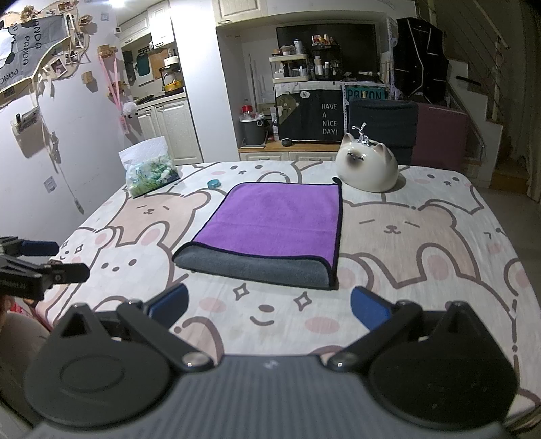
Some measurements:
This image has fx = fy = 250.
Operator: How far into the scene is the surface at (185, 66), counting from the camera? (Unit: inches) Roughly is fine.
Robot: Approximately 76 in.
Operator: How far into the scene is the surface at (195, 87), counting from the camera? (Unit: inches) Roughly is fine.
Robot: Approximately 81 in.
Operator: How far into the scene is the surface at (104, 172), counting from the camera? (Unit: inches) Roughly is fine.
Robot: Approximately 41 in.
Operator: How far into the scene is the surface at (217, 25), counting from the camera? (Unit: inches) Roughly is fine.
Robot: Approximately 63 in.
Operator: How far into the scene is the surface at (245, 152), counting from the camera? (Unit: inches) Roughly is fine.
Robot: Approximately 95 in.
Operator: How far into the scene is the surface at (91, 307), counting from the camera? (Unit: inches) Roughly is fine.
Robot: Approximately 16 in.
